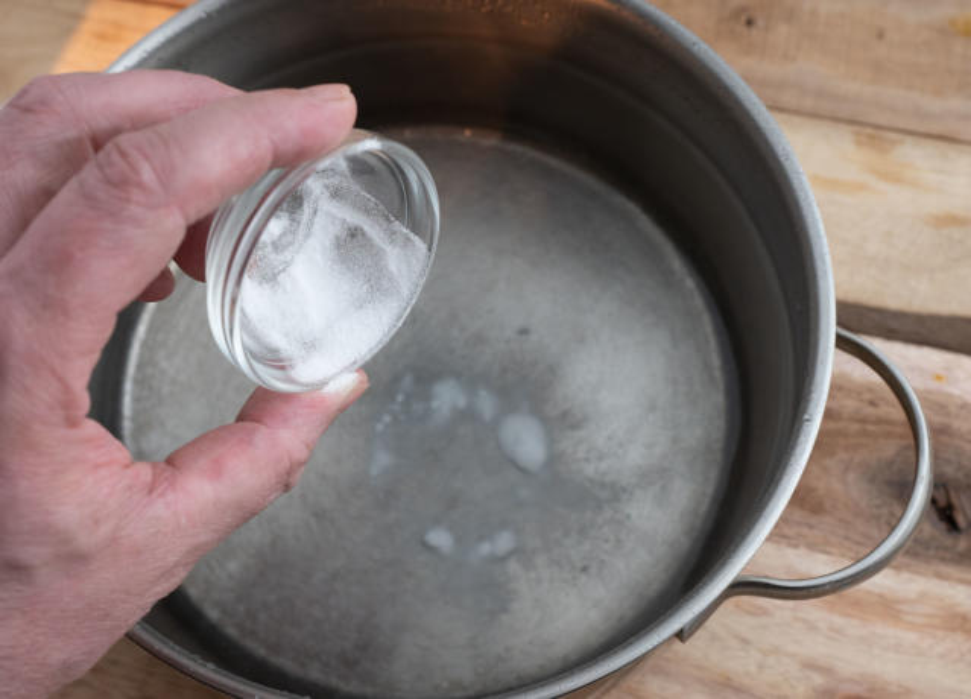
the clear glass dish width (real): 70 mm.
